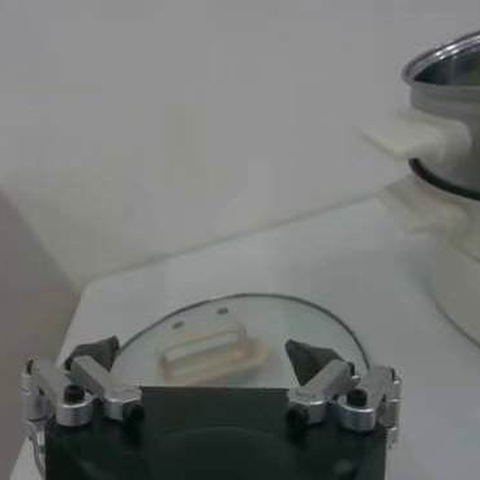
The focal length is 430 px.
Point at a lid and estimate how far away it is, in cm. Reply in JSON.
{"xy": [213, 346], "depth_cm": 39.4}
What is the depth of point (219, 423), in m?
0.144
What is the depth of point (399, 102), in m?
0.583
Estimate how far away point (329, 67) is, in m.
0.567
